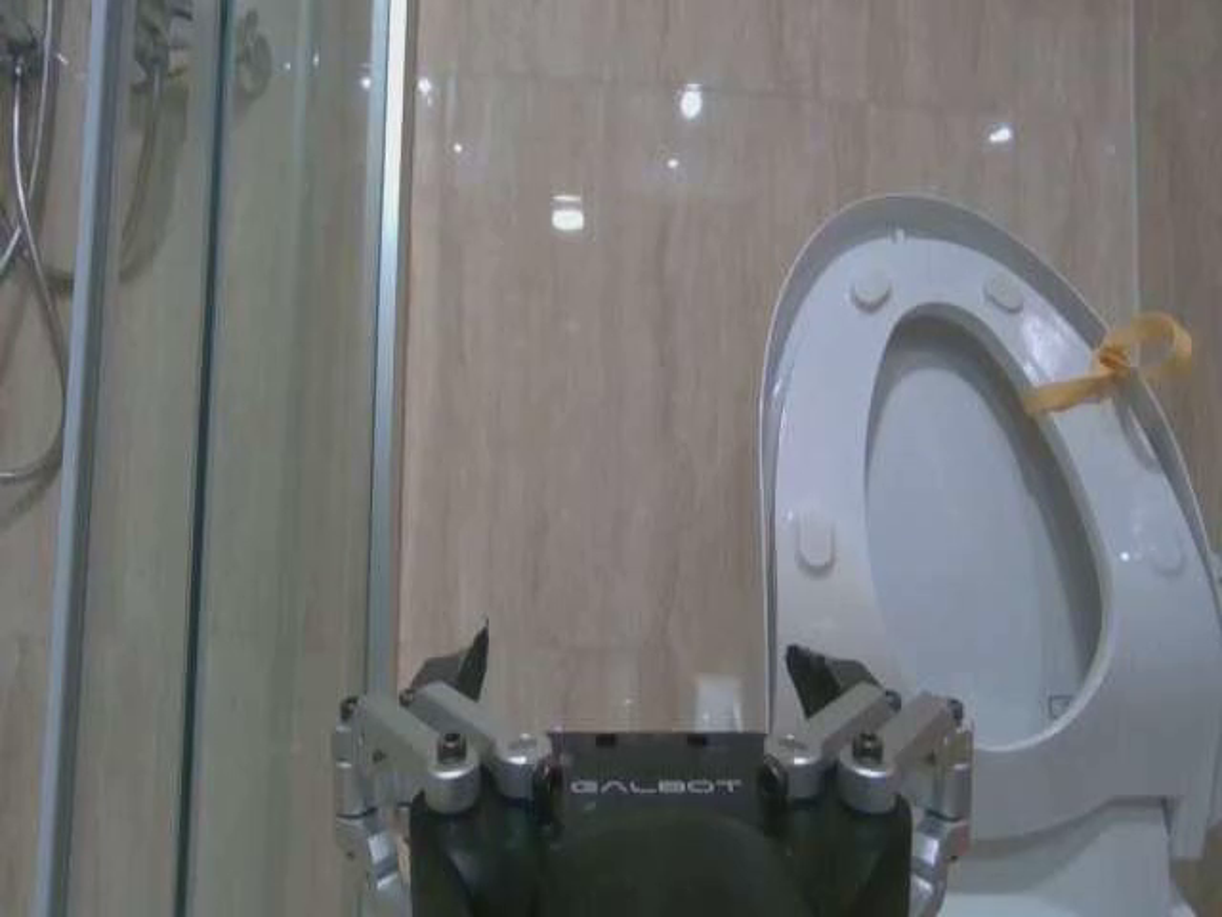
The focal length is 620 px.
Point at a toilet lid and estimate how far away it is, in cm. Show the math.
Location: (1007, 562)
Opposite edges: (764, 523), (1201, 523)
Apparent size = 1201 - 764 = 437 px
True size: about 36.1 cm
Distance = focal length * true size / apparent size = 620 * 36.1 / 437 = 51.2 cm
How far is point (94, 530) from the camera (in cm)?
32.9
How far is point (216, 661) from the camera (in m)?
0.42
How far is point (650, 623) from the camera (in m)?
0.75
